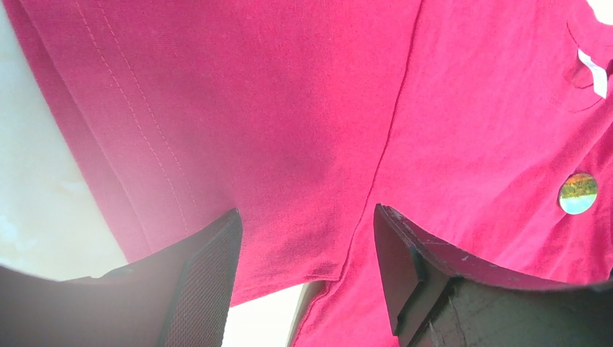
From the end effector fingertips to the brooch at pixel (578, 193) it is 31.1 cm.
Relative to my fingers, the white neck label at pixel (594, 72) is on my right.
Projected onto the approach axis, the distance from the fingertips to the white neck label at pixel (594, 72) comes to 15.2 cm.
